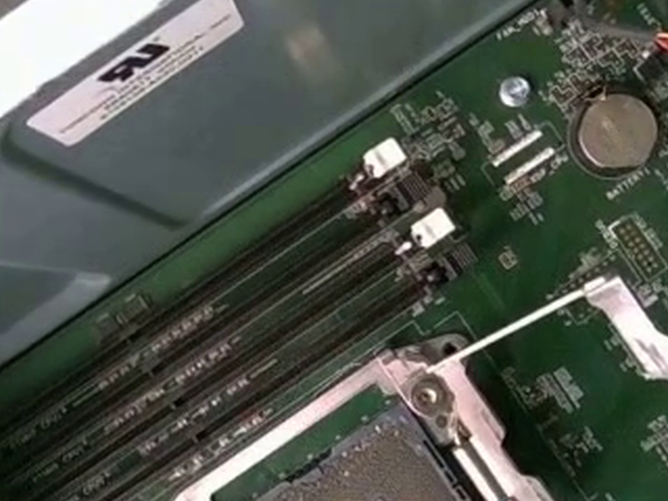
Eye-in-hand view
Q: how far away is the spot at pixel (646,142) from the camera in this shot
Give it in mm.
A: 209
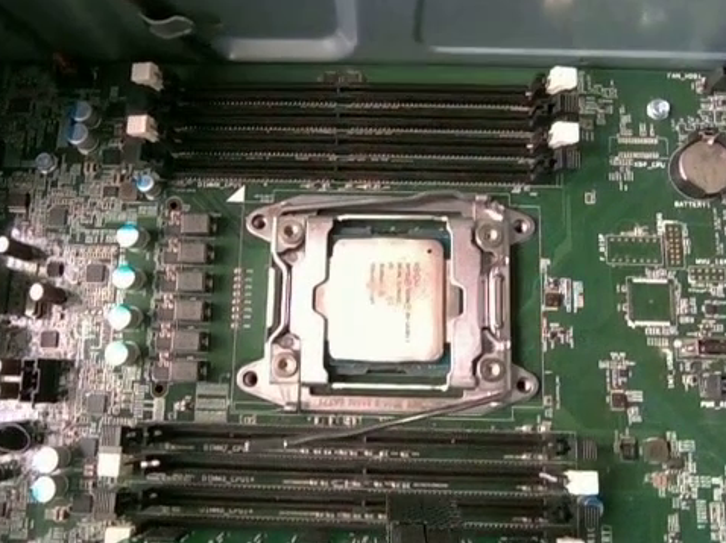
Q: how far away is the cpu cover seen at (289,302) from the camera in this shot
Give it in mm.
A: 208
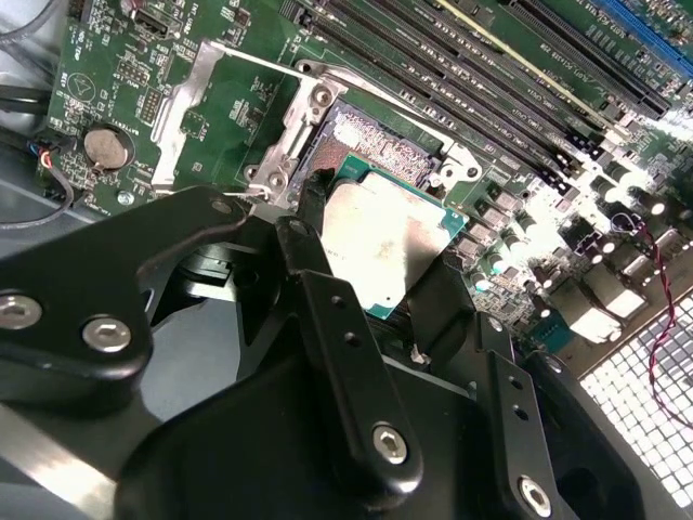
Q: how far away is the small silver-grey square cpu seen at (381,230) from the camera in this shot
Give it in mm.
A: 151
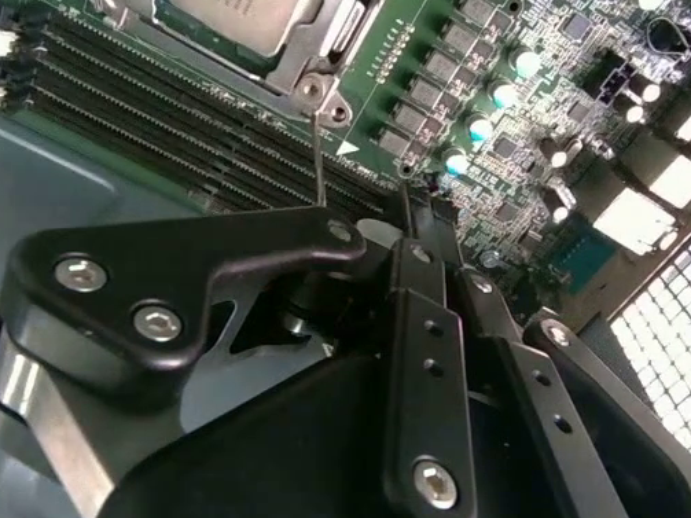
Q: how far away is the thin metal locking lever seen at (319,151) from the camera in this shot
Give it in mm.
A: 199
